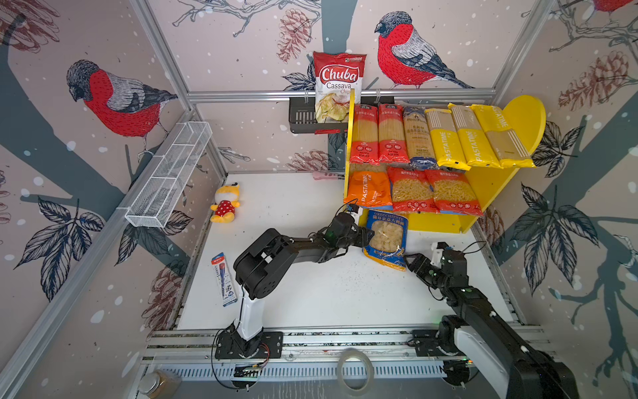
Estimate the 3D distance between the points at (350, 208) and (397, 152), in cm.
26.1
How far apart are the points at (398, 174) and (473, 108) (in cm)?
33.6
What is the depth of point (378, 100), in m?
0.936
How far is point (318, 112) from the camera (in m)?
0.911
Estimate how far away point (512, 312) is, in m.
0.832
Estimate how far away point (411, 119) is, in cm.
78.1
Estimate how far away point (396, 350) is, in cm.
73.6
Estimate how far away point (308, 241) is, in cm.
65.8
